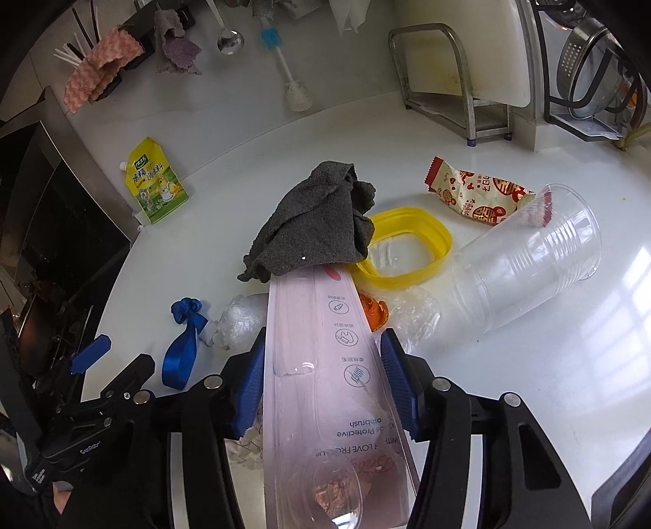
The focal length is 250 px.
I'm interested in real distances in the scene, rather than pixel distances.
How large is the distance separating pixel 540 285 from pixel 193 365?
0.265 metres

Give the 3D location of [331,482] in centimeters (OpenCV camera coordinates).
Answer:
(0.2, 7.3, 6.7)

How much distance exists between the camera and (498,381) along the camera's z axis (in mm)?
111

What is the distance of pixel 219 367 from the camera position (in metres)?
0.181

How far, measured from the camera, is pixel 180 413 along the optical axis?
0.064 metres

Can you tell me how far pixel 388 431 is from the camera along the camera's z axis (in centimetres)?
8.6

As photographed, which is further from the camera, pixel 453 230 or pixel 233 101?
pixel 233 101

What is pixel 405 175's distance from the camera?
0.828 feet

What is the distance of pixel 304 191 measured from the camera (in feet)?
0.531

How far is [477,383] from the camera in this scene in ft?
0.380

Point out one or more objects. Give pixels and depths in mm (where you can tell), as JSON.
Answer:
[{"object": "crumpled film", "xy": [244, 322]}, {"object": "snack wrapper", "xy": [476, 195], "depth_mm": 177}, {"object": "white counter", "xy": [529, 387], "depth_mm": 99}, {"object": "grey cloth", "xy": [317, 228], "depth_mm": 156}, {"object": "clear cup", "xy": [537, 265]}, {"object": "pink toothbrush package", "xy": [326, 366], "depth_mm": 106}]

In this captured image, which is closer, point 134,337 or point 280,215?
point 280,215

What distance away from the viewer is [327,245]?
0.498 feet

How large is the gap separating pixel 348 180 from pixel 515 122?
28.3 centimetres

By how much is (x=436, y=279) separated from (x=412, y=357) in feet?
0.298

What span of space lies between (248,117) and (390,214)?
1.233ft

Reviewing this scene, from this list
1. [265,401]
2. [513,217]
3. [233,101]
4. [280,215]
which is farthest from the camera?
[233,101]

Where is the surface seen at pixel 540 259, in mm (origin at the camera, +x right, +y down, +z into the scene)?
(118, -10, 101)
